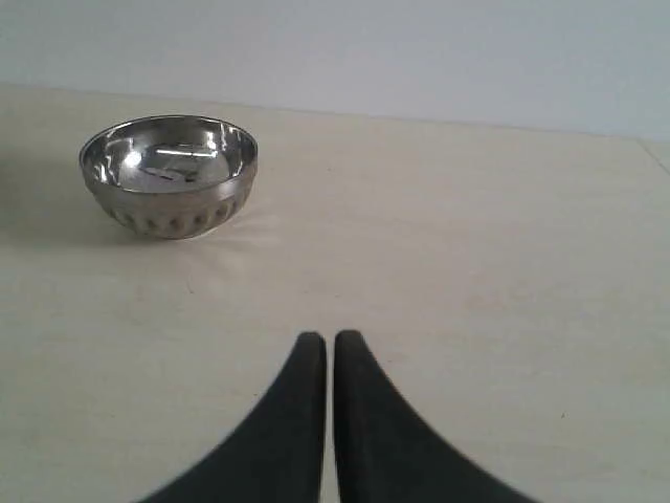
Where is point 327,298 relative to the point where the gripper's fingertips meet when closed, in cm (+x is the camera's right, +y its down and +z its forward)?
(-0.4, 1.8, 26.2)

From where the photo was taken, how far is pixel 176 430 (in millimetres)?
284

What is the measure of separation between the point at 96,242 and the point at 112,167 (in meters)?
0.074

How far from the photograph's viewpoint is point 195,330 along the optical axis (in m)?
0.345

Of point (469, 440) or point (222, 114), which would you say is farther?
point (222, 114)

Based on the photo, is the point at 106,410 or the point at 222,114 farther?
the point at 222,114

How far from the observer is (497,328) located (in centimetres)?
37.2

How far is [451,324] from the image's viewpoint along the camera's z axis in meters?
0.371

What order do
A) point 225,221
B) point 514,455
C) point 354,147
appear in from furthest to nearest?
point 354,147 > point 225,221 > point 514,455

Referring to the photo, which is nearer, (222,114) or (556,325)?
(556,325)

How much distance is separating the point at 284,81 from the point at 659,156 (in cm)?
48.3

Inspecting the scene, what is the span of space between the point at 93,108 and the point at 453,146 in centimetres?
43.4

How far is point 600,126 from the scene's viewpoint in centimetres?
68.6

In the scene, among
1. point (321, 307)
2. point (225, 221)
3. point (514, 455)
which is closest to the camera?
point (514, 455)

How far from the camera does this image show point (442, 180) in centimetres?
55.2

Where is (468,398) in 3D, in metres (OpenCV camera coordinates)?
(0.083, 0.103, 0.319)

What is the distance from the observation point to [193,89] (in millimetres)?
674

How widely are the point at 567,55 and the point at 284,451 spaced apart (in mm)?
675

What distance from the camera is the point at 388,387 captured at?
0.296 feet

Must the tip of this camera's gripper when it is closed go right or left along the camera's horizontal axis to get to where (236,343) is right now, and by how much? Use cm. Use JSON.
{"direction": "left", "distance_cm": 6.3}

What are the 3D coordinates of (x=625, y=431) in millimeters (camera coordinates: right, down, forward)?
(173, 119, 309)

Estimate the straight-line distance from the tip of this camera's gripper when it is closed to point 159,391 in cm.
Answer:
21.8

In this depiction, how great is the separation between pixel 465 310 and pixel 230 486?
1.122ft

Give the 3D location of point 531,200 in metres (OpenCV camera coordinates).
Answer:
(0.203, -0.031, 0.532)

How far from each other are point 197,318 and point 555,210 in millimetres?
366

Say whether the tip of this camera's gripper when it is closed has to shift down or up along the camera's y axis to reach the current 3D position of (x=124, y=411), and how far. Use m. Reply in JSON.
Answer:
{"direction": "down", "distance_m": 0.069}

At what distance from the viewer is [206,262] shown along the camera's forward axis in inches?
15.88
